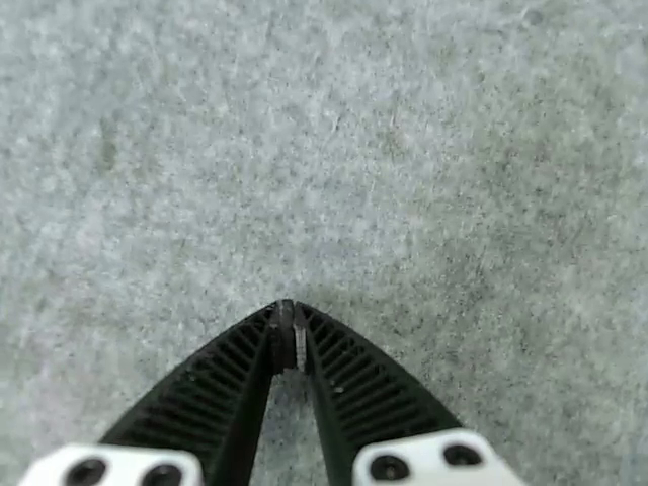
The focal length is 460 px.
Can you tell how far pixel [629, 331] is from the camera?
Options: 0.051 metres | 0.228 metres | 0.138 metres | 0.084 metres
0.138 metres
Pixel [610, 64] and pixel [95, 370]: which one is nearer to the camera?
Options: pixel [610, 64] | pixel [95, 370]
pixel [95, 370]
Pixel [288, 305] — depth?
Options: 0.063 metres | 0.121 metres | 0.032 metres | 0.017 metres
0.121 metres
